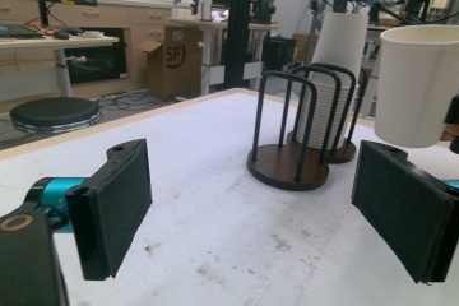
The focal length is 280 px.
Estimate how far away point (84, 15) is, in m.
2.324
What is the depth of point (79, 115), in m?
1.077
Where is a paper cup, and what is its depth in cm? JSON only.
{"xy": [430, 54], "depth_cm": 19.9}
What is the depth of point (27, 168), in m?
0.328
